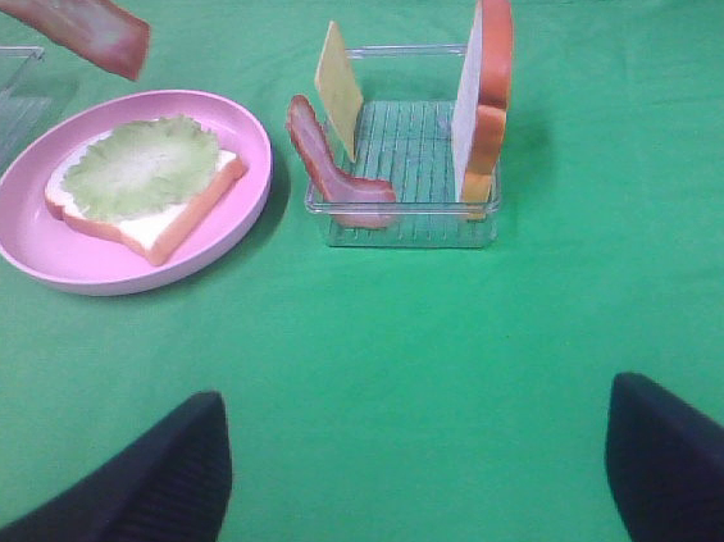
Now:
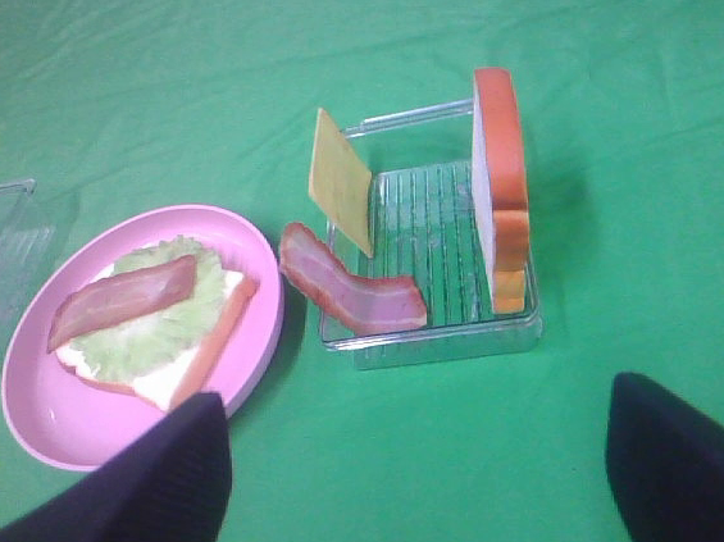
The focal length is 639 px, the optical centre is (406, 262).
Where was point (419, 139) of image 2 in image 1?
[410, 79]
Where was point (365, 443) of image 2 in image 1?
[328, 302]
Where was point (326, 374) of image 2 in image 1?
[299, 246]
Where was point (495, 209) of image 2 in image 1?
[480, 103]
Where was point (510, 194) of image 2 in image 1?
[496, 90]
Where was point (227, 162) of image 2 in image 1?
[229, 70]
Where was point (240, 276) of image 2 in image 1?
[233, 155]
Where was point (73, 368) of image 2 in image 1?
[61, 207]
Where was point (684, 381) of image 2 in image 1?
[607, 283]
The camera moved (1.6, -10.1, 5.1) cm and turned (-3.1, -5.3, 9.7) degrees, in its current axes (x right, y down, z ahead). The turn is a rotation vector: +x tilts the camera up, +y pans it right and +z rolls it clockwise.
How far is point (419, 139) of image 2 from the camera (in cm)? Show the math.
Match in image 1: (410, 79)
Lens distortion: small
With the camera's turn undone = (410, 79) rotated by (3.1, 5.3, -9.7) degrees = (435, 38)
Disparity in y = 38 - 139 = -101 px
Pixels from centre = 38 - 262 = -224 px
Depth = (focal length * move down - pixels from centre * move ahead) / disparity = (639 * (-10.1) - (-224) * 5.1) / (-101) = (-6453.9 - (-1142.4)) / (-101) = -5311.5 / (-101) = 52.6 cm
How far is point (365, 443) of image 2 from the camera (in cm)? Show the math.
Match in image 1: (328, 302)
Lens distortion: small
With the camera's turn undone = (328, 302) rotated by (3.1, 5.3, -9.7) degrees = (392, 275)
Disparity in y = 275 - 443 = -168 px
Pixels from centre = 275 - 262 = 13 px
Depth = (focal length * move down - pixels from centre * move ahead) / disparity = (639 * (-10.1) - 13 * 5.1) / (-168) = (-6453.9 - 66.3) / (-168) = -6520.2 / (-168) = 38.8 cm
